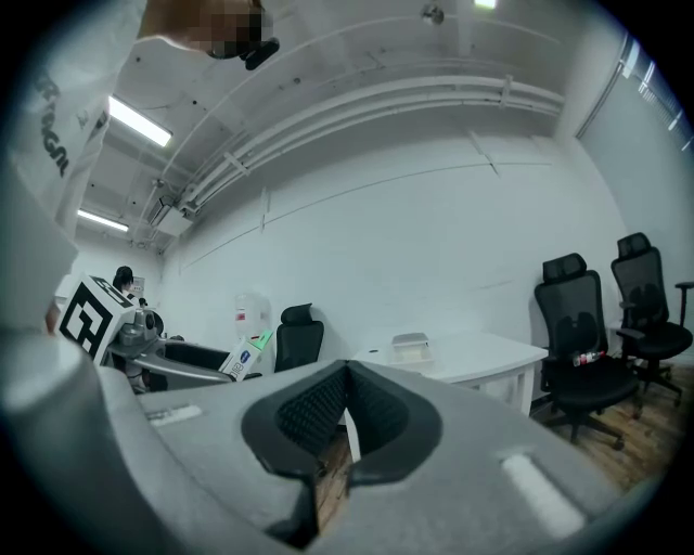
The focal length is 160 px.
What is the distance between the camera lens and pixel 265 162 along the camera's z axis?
4.897 ft

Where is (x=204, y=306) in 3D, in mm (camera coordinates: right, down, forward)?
(-2113, 441, 1931)

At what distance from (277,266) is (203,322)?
1.651 meters

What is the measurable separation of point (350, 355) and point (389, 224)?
107.1 centimetres

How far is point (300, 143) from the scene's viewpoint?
136.6 cm

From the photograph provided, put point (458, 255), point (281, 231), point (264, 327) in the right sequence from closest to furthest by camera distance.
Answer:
point (458, 255)
point (264, 327)
point (281, 231)

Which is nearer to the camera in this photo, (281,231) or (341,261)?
(341,261)

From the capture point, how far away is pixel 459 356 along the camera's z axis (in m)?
0.634

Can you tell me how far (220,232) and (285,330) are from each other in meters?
1.943

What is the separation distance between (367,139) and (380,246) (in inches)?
53.46

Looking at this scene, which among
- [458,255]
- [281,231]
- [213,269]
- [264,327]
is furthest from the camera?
[213,269]

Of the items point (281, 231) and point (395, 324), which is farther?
point (281, 231)

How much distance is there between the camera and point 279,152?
4.663 feet

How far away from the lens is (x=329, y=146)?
168.5 cm

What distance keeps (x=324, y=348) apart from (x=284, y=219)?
1.350 m

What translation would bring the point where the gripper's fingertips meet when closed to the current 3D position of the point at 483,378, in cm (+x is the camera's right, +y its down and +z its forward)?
(48.4, 31.1, 31.9)

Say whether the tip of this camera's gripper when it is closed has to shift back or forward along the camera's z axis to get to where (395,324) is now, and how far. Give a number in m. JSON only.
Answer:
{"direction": "forward", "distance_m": 1.020}

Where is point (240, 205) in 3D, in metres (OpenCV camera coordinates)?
(-1.562, -1.025, 2.007)

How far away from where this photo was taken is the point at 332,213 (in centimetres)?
145.5

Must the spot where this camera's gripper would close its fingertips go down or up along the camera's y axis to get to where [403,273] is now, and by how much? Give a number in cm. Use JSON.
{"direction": "up", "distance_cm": 7.2}

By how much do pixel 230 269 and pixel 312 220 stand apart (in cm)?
127.5

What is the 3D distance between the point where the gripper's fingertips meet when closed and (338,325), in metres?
1.205

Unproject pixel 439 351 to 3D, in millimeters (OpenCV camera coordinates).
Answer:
(489, 405, 767)

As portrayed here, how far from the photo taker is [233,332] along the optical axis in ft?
5.358

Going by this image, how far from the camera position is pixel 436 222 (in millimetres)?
1148

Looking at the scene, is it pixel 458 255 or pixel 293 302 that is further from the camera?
pixel 293 302

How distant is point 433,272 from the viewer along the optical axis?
3.610 ft
